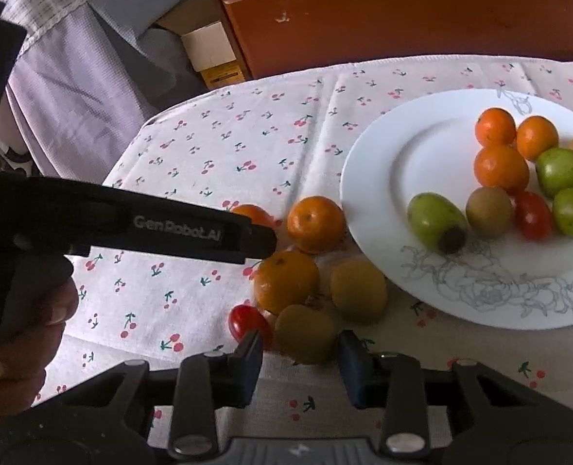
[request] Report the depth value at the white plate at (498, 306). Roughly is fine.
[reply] 139 millimeters.
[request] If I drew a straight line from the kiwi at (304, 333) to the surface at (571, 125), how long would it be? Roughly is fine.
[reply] 238 millimeters.
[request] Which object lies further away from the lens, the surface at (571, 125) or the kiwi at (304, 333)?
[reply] The surface at (571, 125).
